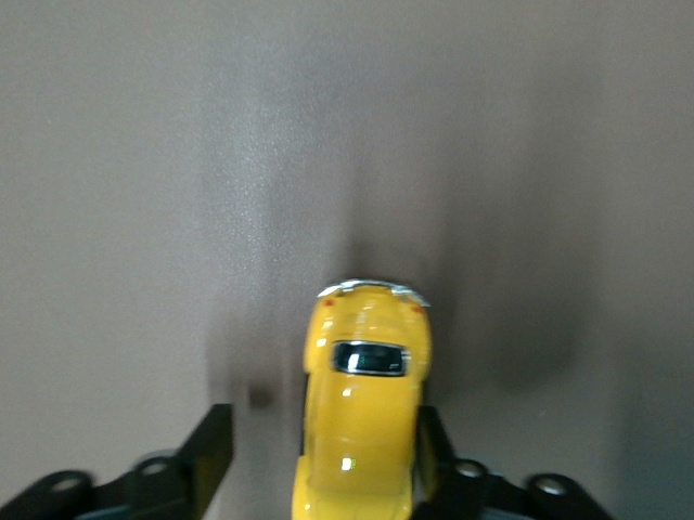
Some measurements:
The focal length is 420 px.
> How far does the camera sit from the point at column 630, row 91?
about 14.3 centimeters
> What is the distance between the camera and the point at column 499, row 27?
about 14.1 centimeters
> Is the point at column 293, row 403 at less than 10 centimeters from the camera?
no
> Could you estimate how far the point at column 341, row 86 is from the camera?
about 14.3 centimeters
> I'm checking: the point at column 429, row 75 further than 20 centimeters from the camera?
no
